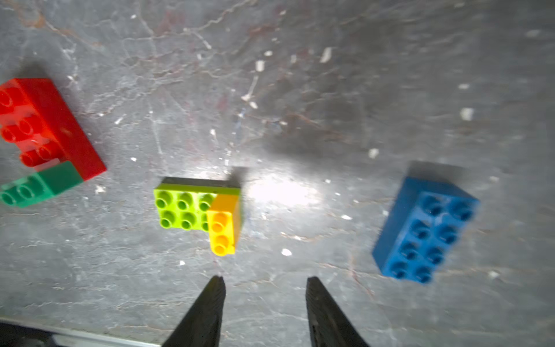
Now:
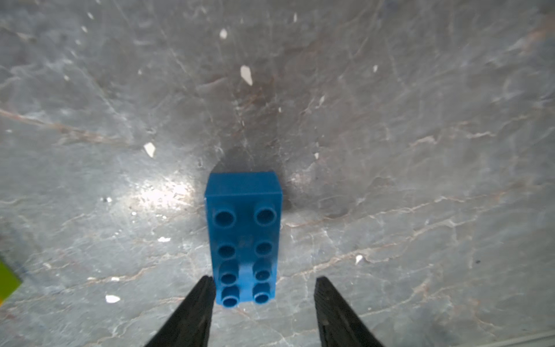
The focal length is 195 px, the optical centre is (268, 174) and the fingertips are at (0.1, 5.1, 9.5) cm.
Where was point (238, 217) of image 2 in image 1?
[447, 212]
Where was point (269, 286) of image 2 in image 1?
[430, 272]
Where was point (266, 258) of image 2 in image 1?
[443, 249]
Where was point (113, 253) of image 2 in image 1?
[307, 218]
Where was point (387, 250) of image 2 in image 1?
[524, 275]
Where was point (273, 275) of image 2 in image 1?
[440, 263]
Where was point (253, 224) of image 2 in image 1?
[454, 220]
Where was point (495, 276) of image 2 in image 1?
out of view
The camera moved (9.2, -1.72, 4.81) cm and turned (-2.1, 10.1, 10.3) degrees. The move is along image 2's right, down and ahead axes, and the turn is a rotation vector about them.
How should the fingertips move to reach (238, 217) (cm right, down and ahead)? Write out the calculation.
In image 1: (447, 212)
Lens distortion: small
Corrected for the turn = (447, 212) rotated by (2.1, -10.1, -10.3) degrees = (394, 175)
Parallax in x = 394 - 238 = 156 px
Pixels from centre = 394 - 268 = 126 px
Depth = (focal length * move right - pixels from centre * move ahead) / parallax = (195 * 9.2 - 126 * 4.81) / 156 = (1794 - 606.06) / 156 = 1187.94 / 156 = 7.6 cm
Right of the camera = (x - centre x) * depth / focal length = (238 - 268) * 7.6 / 195 = -1.2 cm
Down from the camera = (y - centre y) * depth / focal length = (217 - 174) * 7.6 / 195 = 1.7 cm
Offset = (right, down, depth) - fingertips = (-1.2, 1.7, 7.6) - (0.1, 5.1, 9.5) = (-1.3, -3.4, -1.9) cm
Between the fingers? no
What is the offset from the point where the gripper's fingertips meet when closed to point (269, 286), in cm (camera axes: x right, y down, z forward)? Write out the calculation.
In image 1: (430, 272)
Lens distortion: small
Corrected for the turn = (430, 272) rotated by (2.1, -10.1, -10.3) degrees = (389, 229)
Parallax in x = 389 - 269 = 120 px
Pixels from centre = 389 - 268 = 121 px
Depth = (focal length * move right - pixels from centre * move ahead) / parallax = (195 * 9.2 - 121 * 4.81) / 120 = (1794 - 582.01) / 120 = 1211.99 / 120 = 10.1 cm
Right of the camera: about 0.1 cm
Down from the camera: about 5.4 cm
Offset = (right, down, depth) - fingertips = (0.1, 5.4, 10.1) - (0.1, 5.1, 9.5) = (0.0, 0.3, 0.6) cm
Between the fingers? yes
